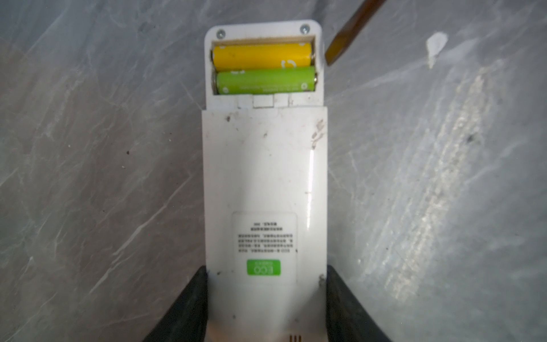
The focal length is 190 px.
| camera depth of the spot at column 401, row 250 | 8.8 centimeters |
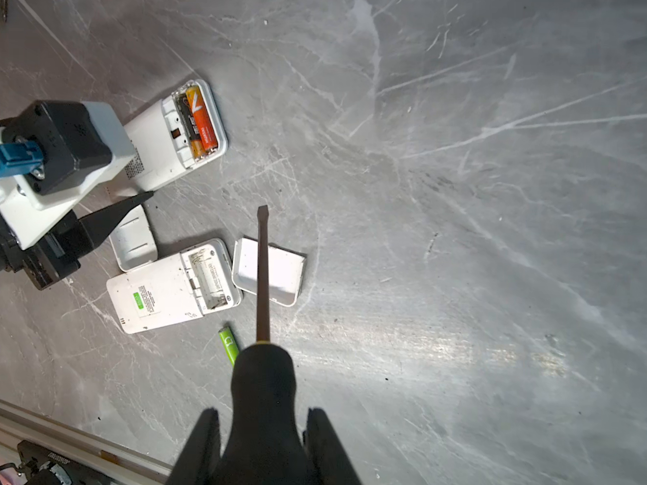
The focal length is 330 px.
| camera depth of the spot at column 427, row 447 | 25.2 centimeters |
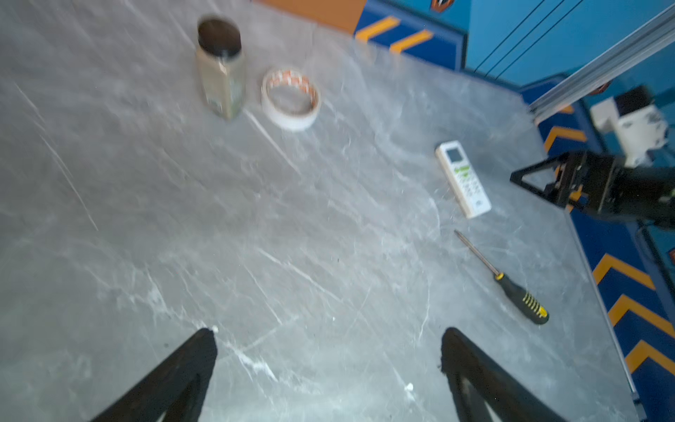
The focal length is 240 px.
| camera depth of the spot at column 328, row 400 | 26.7 centimeters |
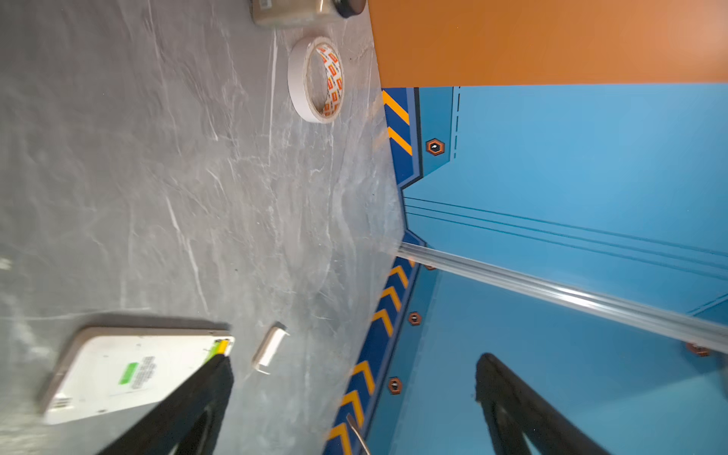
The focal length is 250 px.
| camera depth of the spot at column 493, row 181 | 59.7 centimeters |
